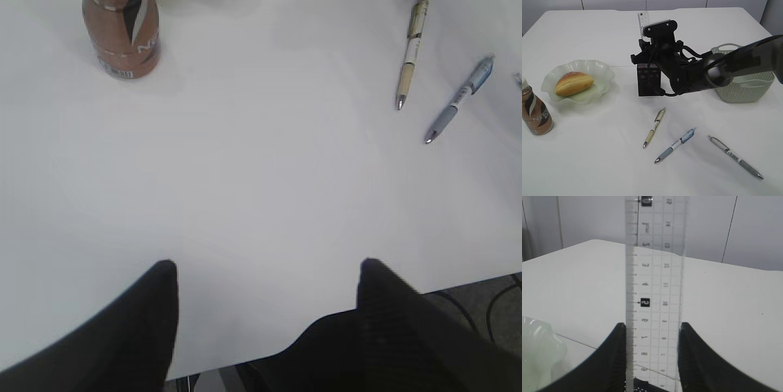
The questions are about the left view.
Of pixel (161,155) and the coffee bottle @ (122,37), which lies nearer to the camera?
coffee bottle @ (122,37)
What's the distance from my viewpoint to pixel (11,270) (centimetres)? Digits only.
32.9
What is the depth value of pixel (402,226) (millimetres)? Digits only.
425
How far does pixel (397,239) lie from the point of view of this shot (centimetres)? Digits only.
42.1
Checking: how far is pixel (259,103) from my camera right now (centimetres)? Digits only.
40.7
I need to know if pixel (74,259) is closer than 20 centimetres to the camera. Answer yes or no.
No
